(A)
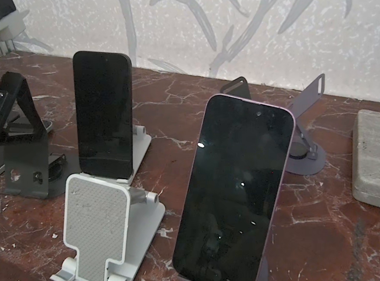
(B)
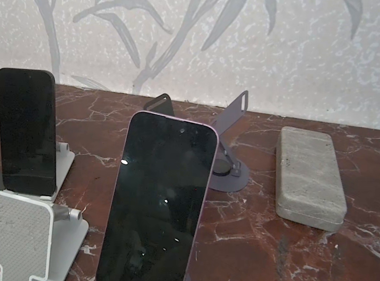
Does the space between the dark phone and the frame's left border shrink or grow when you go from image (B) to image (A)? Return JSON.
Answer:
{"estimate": "grow"}
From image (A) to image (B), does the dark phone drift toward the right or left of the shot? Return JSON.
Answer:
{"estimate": "left"}
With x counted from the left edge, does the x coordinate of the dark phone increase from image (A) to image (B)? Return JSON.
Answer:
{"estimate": "no"}
